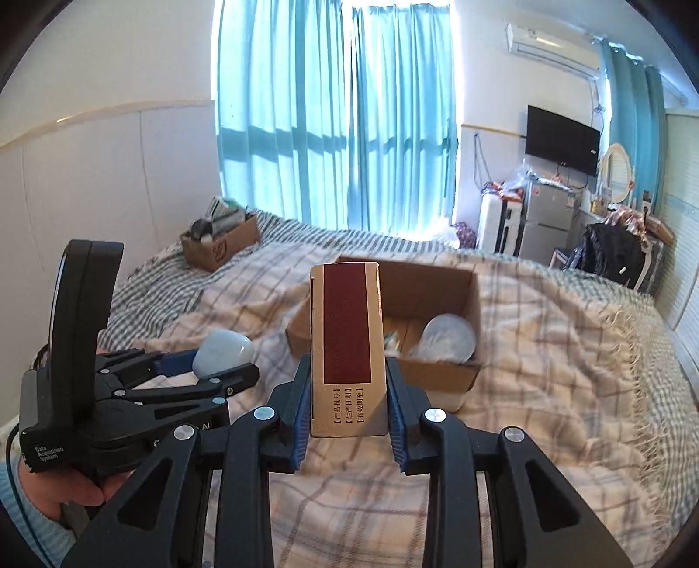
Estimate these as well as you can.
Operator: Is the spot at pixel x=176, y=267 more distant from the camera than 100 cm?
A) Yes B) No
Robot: B)
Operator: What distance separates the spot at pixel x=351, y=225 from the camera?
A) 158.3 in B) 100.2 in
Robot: B)
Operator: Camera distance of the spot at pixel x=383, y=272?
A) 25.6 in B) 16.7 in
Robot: B)
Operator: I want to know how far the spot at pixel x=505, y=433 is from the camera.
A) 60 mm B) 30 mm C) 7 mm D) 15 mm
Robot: A)
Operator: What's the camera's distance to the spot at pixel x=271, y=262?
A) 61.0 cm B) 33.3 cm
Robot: A)
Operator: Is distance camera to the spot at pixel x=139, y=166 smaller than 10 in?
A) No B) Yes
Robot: A)
